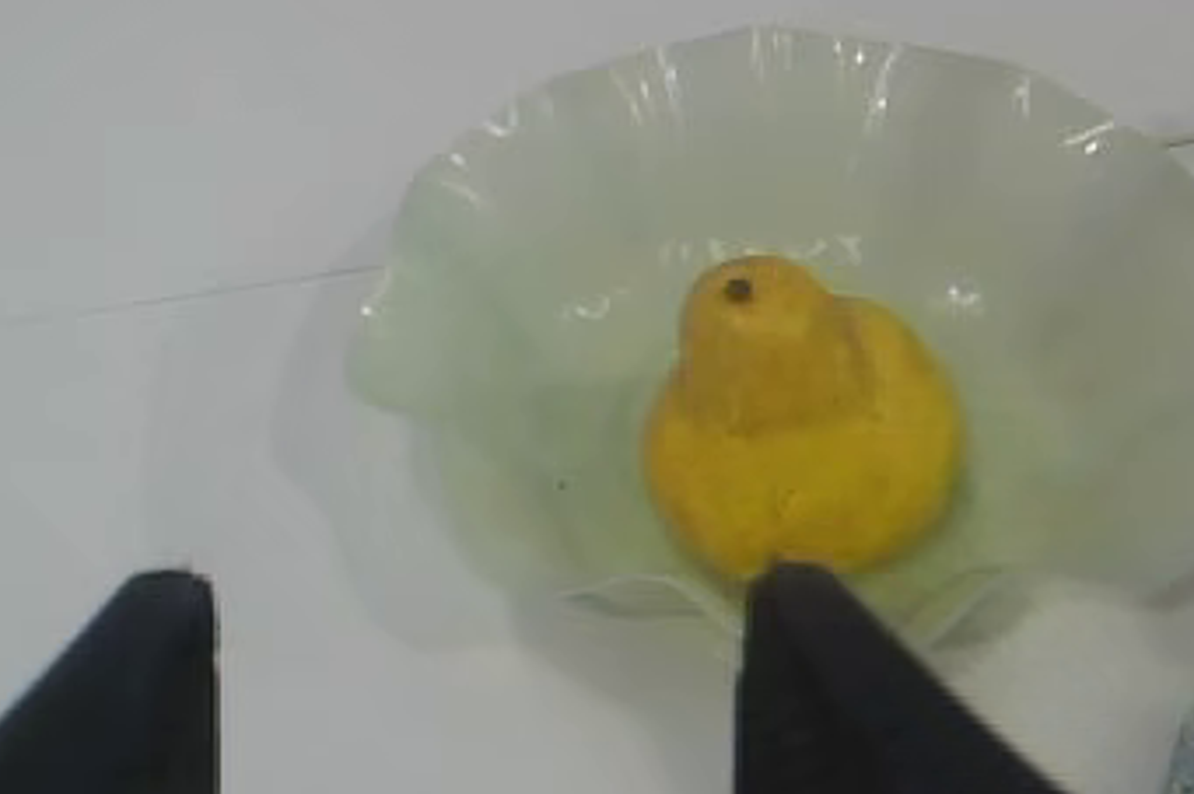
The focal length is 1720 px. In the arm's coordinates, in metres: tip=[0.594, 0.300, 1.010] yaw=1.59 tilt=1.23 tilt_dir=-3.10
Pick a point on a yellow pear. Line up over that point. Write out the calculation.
Yellow pear: at (800, 438)
Spot straight below the gripper: below the image
Gap right in the image: about 0.066 m
Gap up in the image: about 0.191 m
Image right, in the arm's axes = (cos(yaw), sin(yaw)) = (cos(1.59), sin(1.59)) = (-0.019, 1.000)
Image up, in the arm's axes = (-sin(yaw), cos(yaw)) = (-1.000, -0.019)
Move = gap right * image right + gap up * image up = 0.066 * (-0.019, 1.000) + 0.191 * (-1.000, -0.019) = (-0.192, 0.062) m
Target = tip + move = (0.594, 0.300) + (-0.192, 0.062) = (0.402, 0.362) m
Distance to move = sqrt((-0.192)^2 + 0.062^2) = 0.202 m
Lined up to begin with (within 0.02 m)? 0.202 >= 0.02, so no
